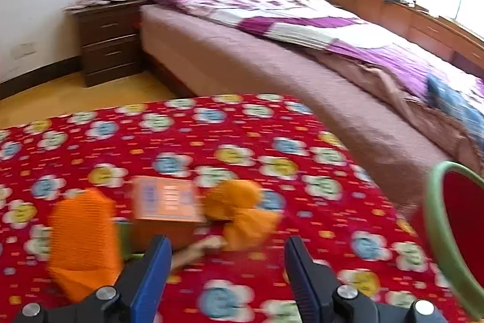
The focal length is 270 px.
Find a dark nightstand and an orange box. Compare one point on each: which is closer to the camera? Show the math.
Dark nightstand: pixel (108, 30), depth ≈ 136.6 cm
Orange box: pixel (164, 205), depth ≈ 19.1 cm
Comparison: 19.1 < 136.6
Answer: orange box
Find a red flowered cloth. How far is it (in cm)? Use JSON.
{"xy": [54, 159], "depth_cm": 27.7}
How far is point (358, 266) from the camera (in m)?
0.214
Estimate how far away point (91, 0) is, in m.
1.260
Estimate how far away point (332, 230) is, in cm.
24.4
